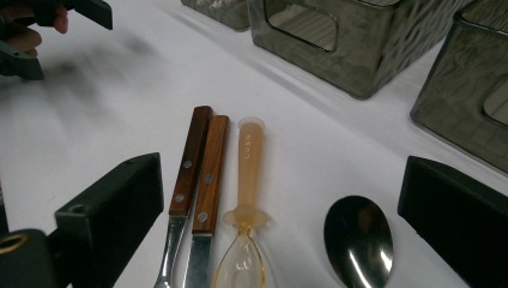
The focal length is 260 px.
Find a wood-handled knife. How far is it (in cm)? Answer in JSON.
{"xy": [210, 178], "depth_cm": 17.6}
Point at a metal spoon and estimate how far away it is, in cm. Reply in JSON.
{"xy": [358, 244], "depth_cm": 13.3}
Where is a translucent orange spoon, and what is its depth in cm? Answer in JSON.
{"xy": [240, 273], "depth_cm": 14.3}
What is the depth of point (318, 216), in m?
0.16
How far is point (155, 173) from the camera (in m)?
0.08
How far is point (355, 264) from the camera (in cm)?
13.0
